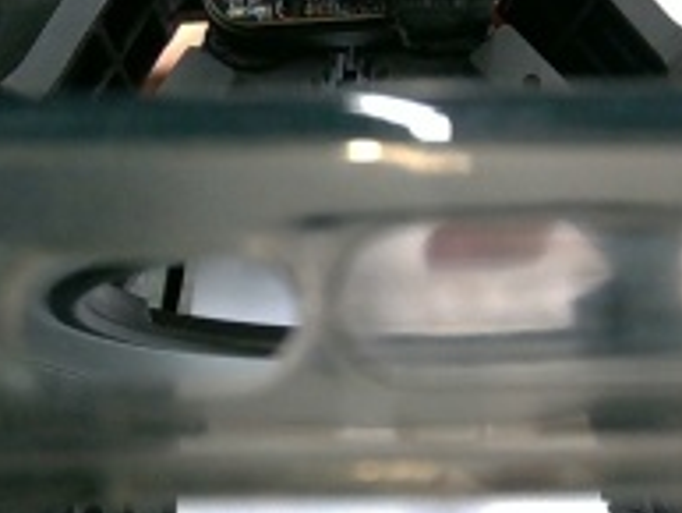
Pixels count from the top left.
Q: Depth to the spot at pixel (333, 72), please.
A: 13.8 centimeters
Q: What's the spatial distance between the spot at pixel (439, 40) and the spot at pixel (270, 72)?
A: 3.0 centimeters
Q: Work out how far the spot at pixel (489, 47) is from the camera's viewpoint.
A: 13.8 centimeters
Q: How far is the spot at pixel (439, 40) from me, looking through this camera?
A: 13.3 centimeters
